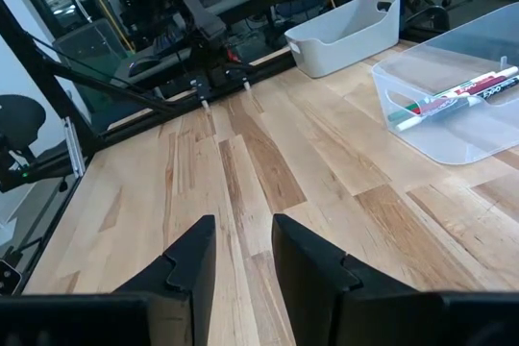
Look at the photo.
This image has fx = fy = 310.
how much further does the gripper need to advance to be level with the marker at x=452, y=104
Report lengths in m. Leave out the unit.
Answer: 0.282
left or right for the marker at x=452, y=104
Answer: right
